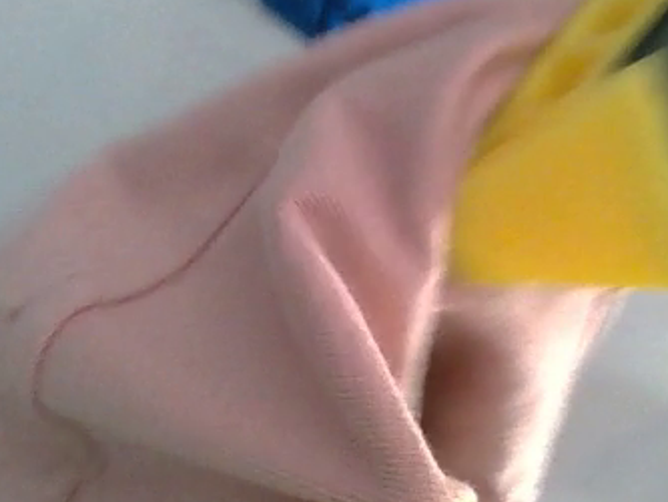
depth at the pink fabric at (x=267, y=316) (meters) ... 0.108
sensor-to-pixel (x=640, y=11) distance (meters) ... 0.109
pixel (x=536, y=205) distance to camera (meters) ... 0.109
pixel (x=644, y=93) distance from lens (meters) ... 0.098
